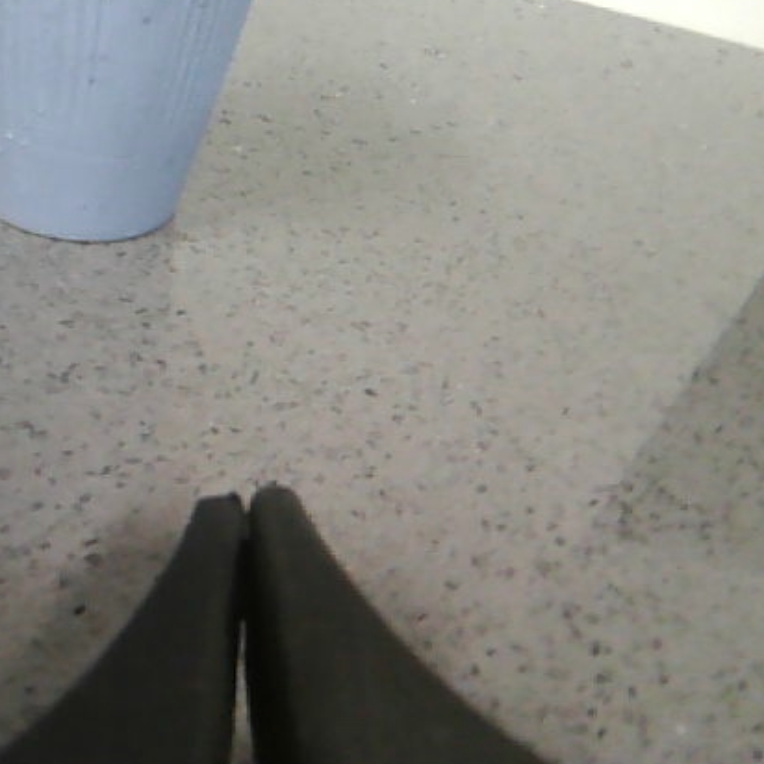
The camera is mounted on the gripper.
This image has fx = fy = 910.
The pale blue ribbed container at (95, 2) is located 11.3 centimetres from the end effector's fingertips.
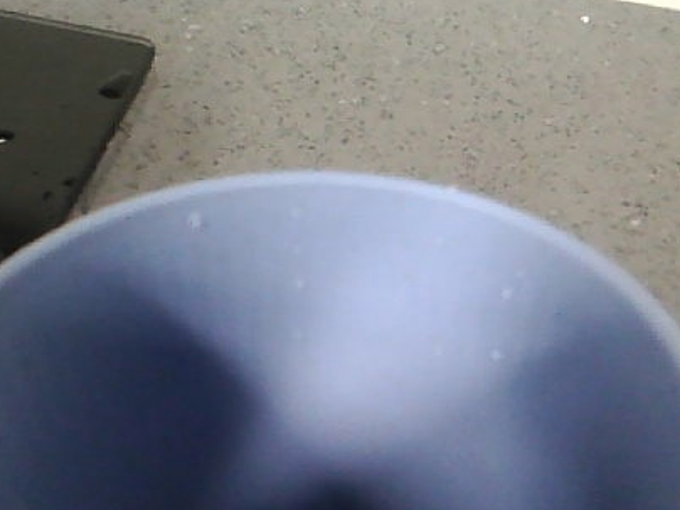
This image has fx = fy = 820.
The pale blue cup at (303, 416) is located 0.8 centimetres from the end effector's fingertips.
